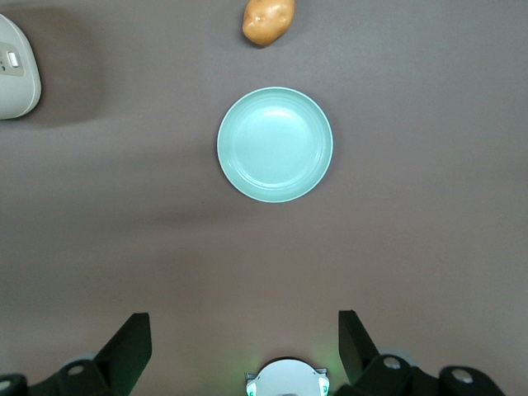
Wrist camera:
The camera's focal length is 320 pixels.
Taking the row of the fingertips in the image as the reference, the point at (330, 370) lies below it.
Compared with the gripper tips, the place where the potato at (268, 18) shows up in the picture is higher.
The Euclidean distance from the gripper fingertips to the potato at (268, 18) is 43.8 centimeters.
